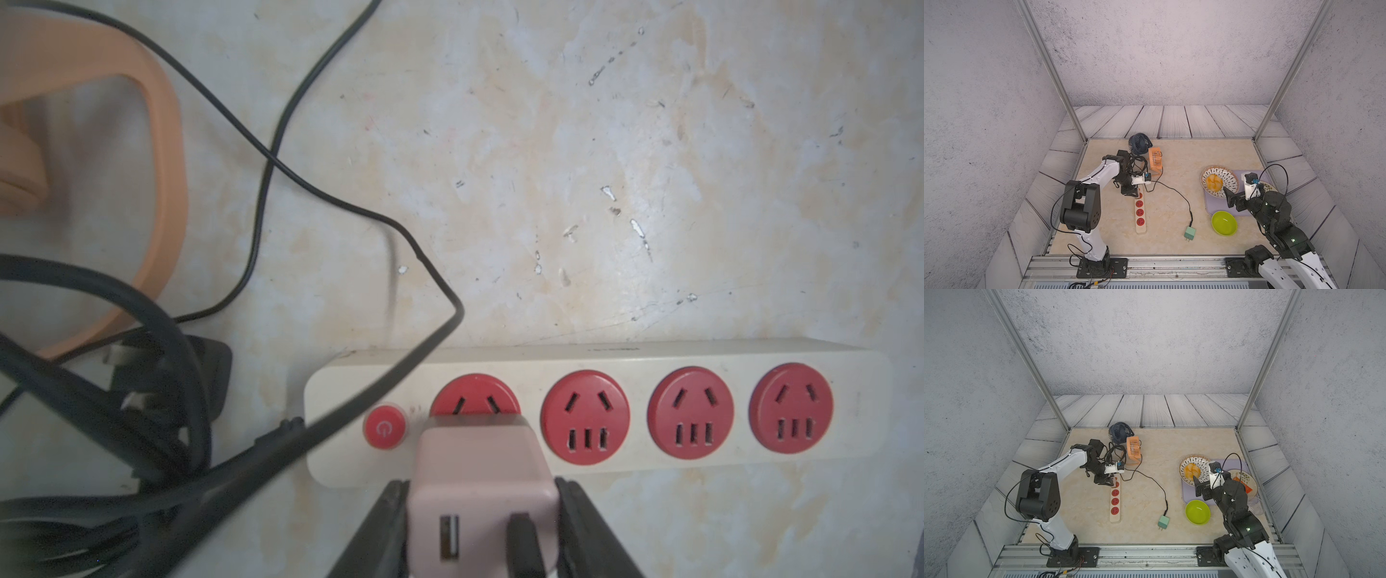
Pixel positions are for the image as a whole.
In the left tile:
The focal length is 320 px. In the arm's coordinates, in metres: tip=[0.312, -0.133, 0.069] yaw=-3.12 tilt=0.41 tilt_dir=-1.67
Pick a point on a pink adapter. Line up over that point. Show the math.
Pink adapter: pixel (480, 465)
Where the gripper would land: (473, 490)
Gap right in the image ≈ 0.001 m
Gap up in the image ≈ 0.009 m
Image right, in the arm's axes = (cos(yaw), sin(yaw)) = (cos(-3.12), sin(-3.12)) = (-1.000, -0.022)
Image up, in the arm's axes = (-sin(yaw), cos(yaw)) = (0.022, -1.000)
Move = gap right × image right + gap up × image up = 0.001 × (-1.000, -0.022) + 0.009 × (0.022, -1.000) = (-0.001, -0.009) m
Target = tip + move = (0.312, -0.133) + (-0.001, -0.009) = (0.311, -0.142) m
Length of the move = √((-0.001)² + (-0.009)²) = 0.009 m
Lined up already (within 0.02 m)? 0.009 < 0.02, so yes
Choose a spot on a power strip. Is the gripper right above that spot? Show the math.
Power strip: pixel (645, 357)
Where the gripper would land: (473, 490)
Gap right in the image ≈ 0.073 m
Gap up in the image ≈ 0.027 m
Image right, in the arm's axes = (cos(yaw), sin(yaw)) = (cos(-3.12), sin(-3.12)) = (-1.000, -0.022)
Image up, in the arm's axes = (-sin(yaw), cos(yaw)) = (0.022, -1.000)
Move = gap right × image right + gap up × image up = 0.073 × (-1.000, -0.022) + 0.027 × (0.022, -1.000) = (-0.072, -0.029) m
Target = tip + move = (0.312, -0.133) + (-0.072, -0.029) = (0.240, -0.162) m
Length of the move = √((-0.072)² + (-0.029)²) = 0.078 m
Lined up (within 0.02 m)? 0.078 ≥ 0.02, so no
